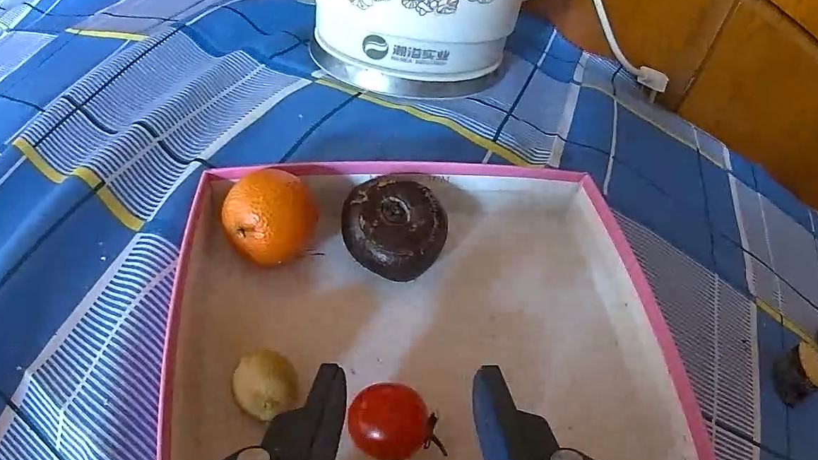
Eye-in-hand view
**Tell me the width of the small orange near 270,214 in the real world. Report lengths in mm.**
37

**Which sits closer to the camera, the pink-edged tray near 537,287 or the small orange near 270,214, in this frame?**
small orange

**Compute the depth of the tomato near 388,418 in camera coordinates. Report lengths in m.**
0.128

